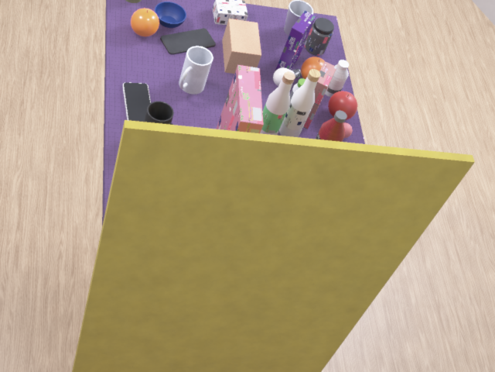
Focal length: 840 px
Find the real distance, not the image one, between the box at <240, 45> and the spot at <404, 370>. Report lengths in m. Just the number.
1.39
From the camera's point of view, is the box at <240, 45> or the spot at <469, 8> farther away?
spot at <469, 8>
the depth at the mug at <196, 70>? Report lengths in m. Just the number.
2.26
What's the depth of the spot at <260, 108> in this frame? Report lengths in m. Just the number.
1.95
